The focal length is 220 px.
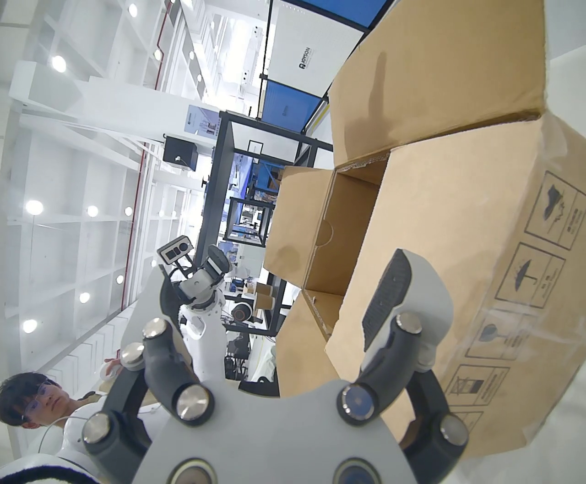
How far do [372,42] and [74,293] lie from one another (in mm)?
5417

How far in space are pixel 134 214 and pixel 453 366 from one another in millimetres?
5931

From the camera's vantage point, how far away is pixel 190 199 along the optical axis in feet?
17.64

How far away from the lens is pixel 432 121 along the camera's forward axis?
0.15m

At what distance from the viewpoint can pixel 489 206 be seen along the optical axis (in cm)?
10.8

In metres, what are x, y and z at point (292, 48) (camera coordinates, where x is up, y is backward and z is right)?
(2.323, -2.409, 0.065)

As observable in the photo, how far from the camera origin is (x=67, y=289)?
3.64m

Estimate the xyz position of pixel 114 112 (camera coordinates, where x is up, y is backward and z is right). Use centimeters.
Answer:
(204.6, -312.3, -261.6)

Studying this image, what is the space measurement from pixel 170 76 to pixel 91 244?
12.016 ft

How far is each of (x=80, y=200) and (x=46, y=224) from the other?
70.0cm

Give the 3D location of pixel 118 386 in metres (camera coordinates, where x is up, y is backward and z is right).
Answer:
(-0.045, -0.069, -0.054)

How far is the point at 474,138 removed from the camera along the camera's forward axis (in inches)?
4.55

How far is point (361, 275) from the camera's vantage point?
0.681ft

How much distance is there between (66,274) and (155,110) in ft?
10.38

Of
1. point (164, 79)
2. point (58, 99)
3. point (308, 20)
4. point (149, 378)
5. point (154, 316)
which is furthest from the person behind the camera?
point (164, 79)

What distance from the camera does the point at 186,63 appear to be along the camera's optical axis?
4502 mm

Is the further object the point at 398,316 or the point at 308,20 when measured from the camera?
the point at 308,20

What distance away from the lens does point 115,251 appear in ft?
15.24

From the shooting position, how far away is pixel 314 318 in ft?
1.09

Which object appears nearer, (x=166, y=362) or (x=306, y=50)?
(x=166, y=362)

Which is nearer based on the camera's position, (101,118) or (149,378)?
(149,378)

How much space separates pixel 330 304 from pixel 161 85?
557.7 cm

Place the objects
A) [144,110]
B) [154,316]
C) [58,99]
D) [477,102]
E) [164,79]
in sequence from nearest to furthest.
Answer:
[154,316] → [477,102] → [58,99] → [144,110] → [164,79]
